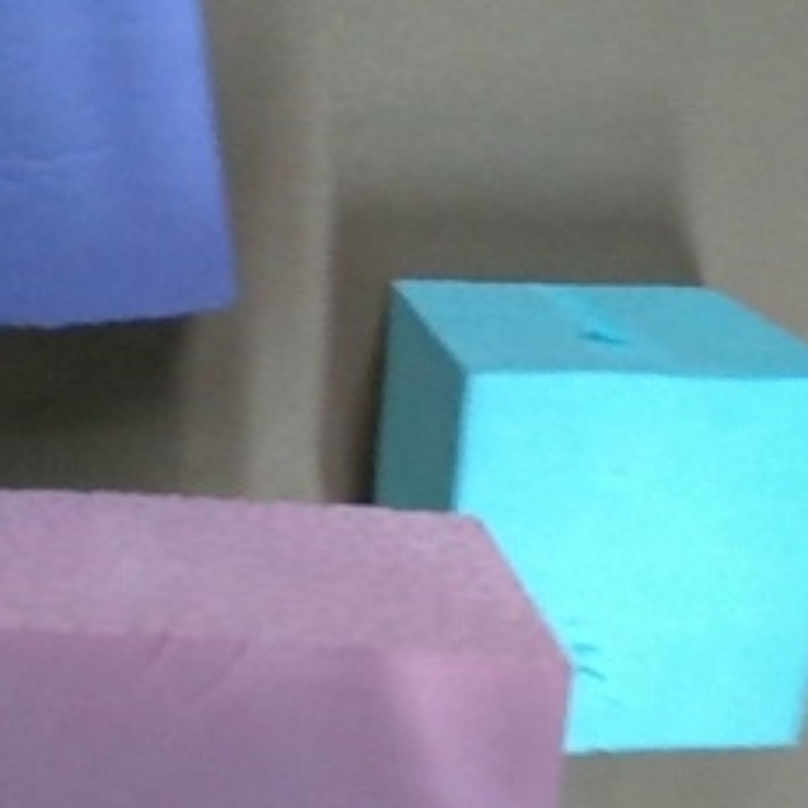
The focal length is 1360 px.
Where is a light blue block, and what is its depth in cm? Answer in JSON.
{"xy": [645, 442], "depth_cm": 19.1}
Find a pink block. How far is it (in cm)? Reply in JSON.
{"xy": [194, 774], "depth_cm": 11.1}
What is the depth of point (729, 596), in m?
0.202
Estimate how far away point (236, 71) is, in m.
0.224
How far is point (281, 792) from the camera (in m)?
0.112
